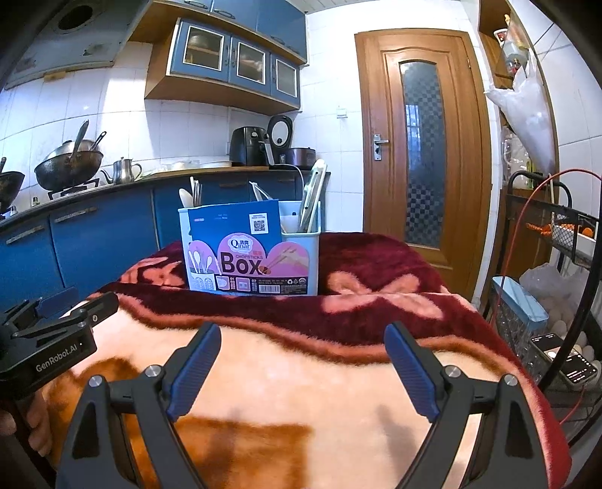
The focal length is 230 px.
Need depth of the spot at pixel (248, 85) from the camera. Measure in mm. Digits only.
1046
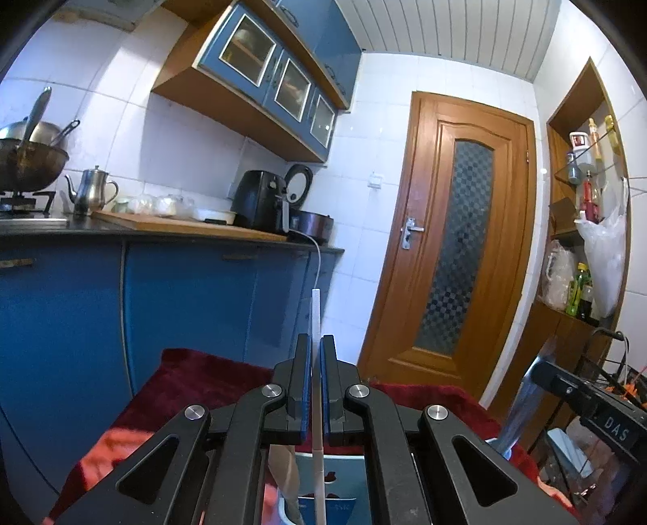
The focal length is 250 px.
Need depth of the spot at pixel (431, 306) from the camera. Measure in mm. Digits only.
1312
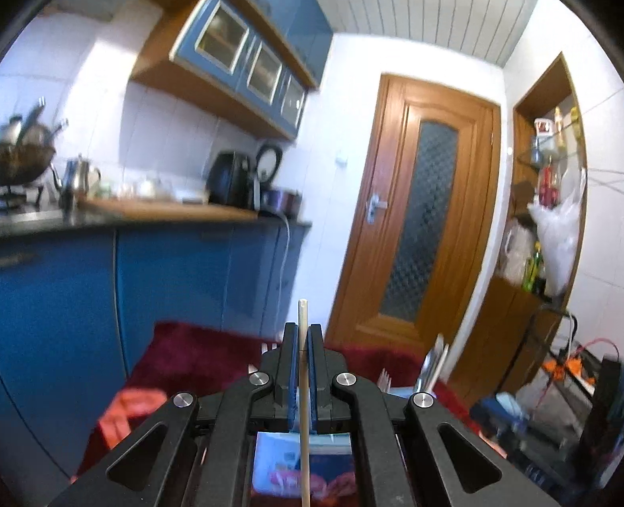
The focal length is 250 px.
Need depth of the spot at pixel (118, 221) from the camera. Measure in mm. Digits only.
402
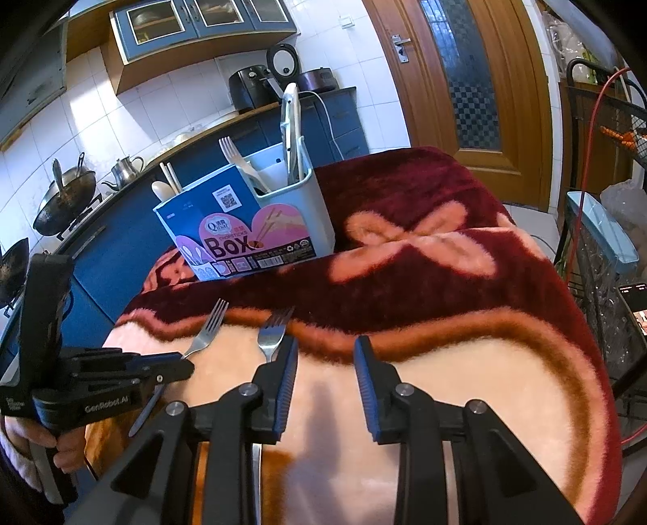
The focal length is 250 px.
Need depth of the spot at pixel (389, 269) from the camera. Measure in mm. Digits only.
197
